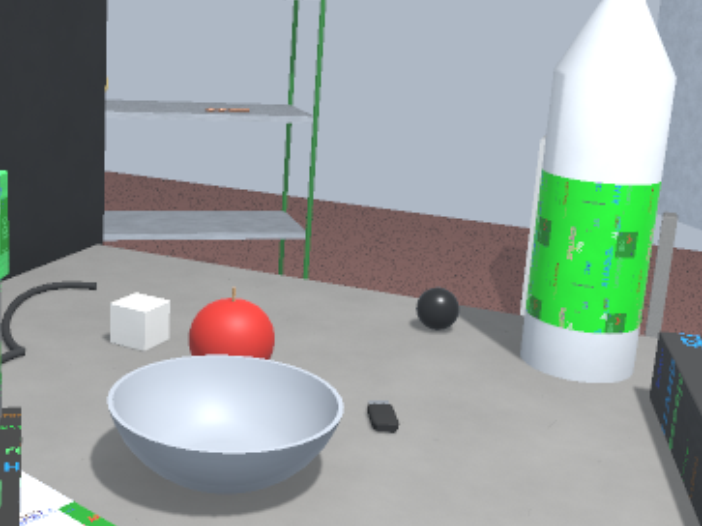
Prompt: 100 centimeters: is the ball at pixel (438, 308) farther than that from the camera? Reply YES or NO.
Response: NO

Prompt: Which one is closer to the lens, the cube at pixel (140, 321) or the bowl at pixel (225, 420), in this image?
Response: the bowl

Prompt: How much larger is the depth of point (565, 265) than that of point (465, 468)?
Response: approximately 14.0 centimeters

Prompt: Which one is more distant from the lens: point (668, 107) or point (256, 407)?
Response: point (668, 107)

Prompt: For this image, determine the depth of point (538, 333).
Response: approximately 76.3 centimeters

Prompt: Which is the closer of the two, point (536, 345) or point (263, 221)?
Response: point (536, 345)

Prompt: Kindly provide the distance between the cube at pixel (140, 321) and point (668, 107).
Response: approximately 42.6 centimeters

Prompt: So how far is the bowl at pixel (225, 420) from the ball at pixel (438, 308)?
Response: approximately 27.0 centimeters

